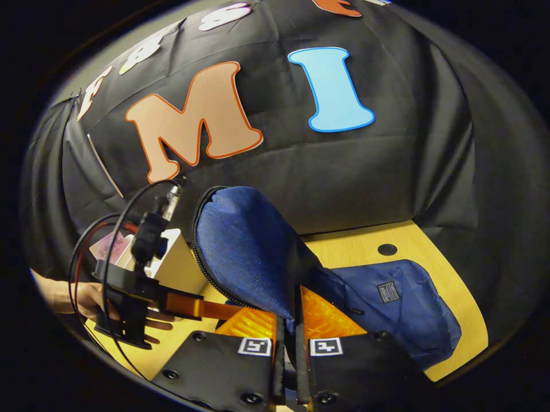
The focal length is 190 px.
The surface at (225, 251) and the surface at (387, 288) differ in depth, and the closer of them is the surface at (225, 251).
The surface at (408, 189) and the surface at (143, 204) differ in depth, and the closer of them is the surface at (408, 189).
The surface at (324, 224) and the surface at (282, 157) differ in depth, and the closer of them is the surface at (282, 157).
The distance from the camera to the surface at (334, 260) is 441 mm.
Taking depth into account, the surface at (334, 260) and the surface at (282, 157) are 324 mm apart.
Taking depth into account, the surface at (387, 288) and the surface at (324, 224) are 293 mm apart.
